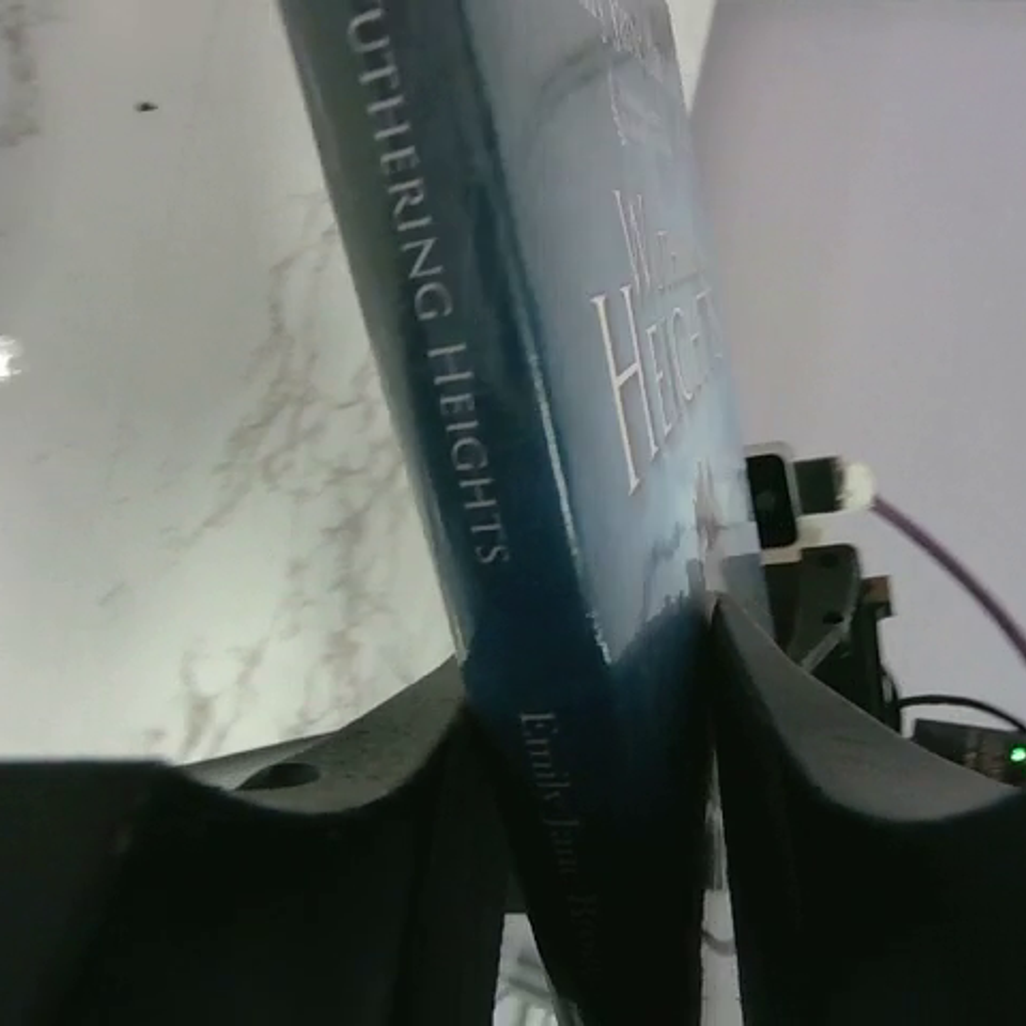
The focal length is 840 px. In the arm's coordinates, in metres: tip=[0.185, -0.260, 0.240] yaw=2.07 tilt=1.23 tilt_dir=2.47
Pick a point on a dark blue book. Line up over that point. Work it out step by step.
Dark blue book: pixel (505, 137)
Where the gripper would land: left of the image
Offset right in the image: about -0.038 m (measured in the arm's xy plane; from this camera angle, the point appears right of the landing spot)
Offset up in the image: about 0.082 m
Image right, in the arm's axes = (cos(yaw), sin(yaw)) = (cos(2.07), sin(2.07)) = (-0.479, 0.878)
Image up, in the arm's axes = (-sin(yaw), cos(yaw)) = (-0.878, -0.479)
Move = offset right * image right + offset up * image up = -0.038 * (-0.479, 0.878) + 0.082 * (-0.878, -0.479) = (-0.054, -0.073) m
Goal = tip + move = (0.185, -0.260) + (-0.054, -0.073) = (0.131, -0.333) m
Length of the move = sqrt((-0.054)^2 + (-0.073)^2) = 0.091 m
Already lined up (within 0.02 m)? 0.091 >= 0.02, so no
